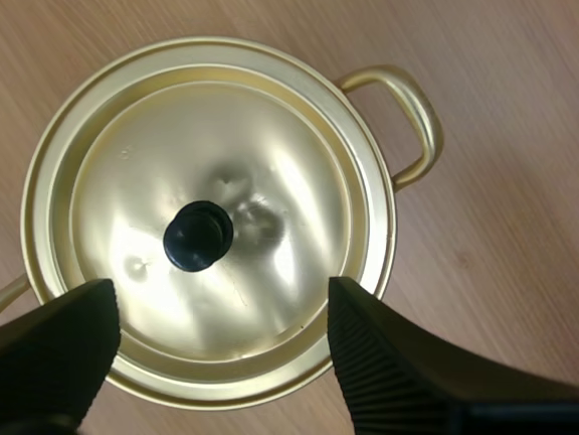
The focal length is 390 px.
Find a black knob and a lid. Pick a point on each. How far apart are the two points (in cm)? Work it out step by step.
Black knob: pixel (198, 238), depth: about 15.2 cm
Lid: pixel (227, 142), depth: about 18.1 cm
Gap in the image plane: about 4.2 cm
Depth gap = 18.1 - 15.2 = 2.9 cm
Total distance = sqrt(gap in the image plane^2 + depth gap^2) = sqrt(4.2^2 + 2.9^2) = 5.1 cm
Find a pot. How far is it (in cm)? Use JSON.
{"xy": [33, 193], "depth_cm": 18.0}
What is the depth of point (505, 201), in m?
0.246
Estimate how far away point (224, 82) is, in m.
0.182
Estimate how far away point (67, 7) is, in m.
0.243
